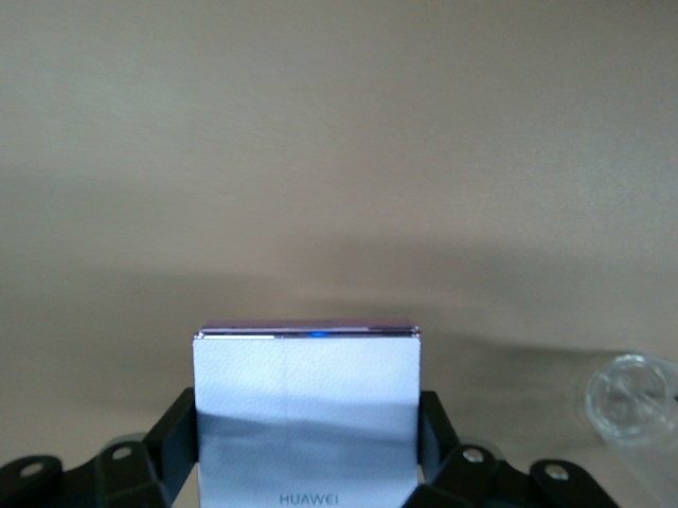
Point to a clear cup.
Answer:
[634,397]

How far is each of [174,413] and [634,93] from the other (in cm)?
28.2

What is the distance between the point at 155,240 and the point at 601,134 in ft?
0.874

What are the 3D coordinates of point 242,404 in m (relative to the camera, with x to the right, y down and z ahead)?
(-0.033, 0.050, 0.137)

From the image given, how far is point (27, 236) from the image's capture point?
23.5 cm

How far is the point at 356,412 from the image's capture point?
0.137 m

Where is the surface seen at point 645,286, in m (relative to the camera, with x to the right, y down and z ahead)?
(0.189, 0.019, 0.252)

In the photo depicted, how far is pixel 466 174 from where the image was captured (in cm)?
23.7

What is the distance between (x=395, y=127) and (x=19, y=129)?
20.9 centimetres

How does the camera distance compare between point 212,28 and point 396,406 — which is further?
point 212,28

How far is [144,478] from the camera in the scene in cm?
10.0

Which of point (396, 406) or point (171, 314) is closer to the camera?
point (396, 406)

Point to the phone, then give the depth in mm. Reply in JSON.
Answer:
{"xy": [307, 393], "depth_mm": 136}

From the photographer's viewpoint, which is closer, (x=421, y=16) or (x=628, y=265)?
(x=421, y=16)

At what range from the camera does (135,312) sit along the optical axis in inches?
9.65

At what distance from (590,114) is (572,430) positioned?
7.87 inches

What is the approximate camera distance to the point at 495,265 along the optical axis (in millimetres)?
247

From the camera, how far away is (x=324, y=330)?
0.137 m

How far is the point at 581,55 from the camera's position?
228 millimetres
